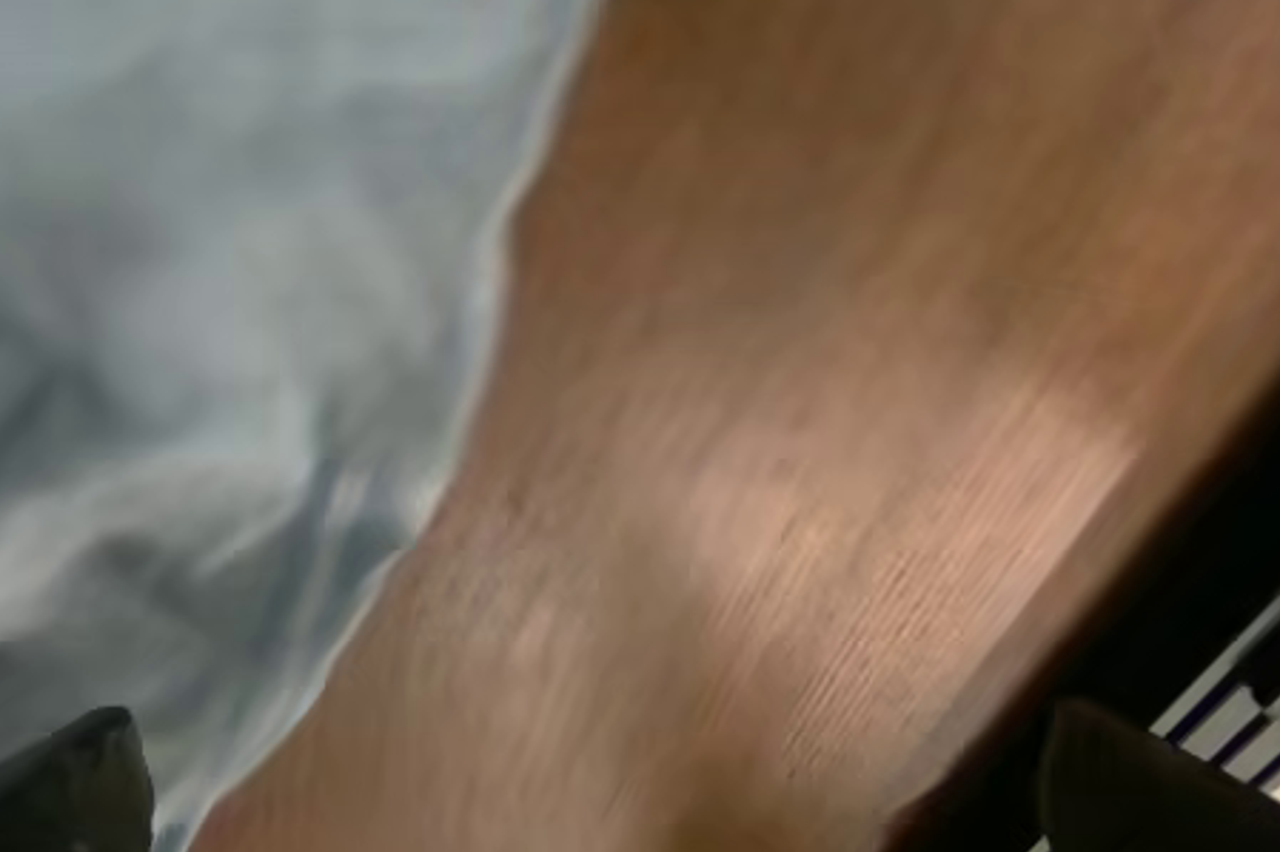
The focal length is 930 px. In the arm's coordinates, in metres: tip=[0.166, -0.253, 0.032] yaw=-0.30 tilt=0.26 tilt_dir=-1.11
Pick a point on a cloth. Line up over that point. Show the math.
Cloth: at (115, 152)
Going straight down, the gripper lands at: (537, 478)
Offset right in the image ≈ -0.041 m
Offset up in the image ≈ 0.050 m
Image right, in the arm's axes = (cos(yaw), sin(yaw)) = (cos(-0.30), sin(-0.30)) = (0.955, -0.296)
Image up, in the arm's axes = (-sin(yaw), cos(yaw)) = (0.296, 0.955)
Move = offset right × image right + offset up × image up = -0.041 × (0.955, -0.296) + 0.050 × (0.296, 0.955) = (-0.024, 0.060) m
Target = tip + move = (0.166, -0.253) + (-0.024, 0.060) = (0.142, -0.193) m
Length of the move = √((-0.024)² + 0.060²) = 0.065 m
Lined up before the move (within 0.02 m)? 0.065 ≥ 0.02, so no
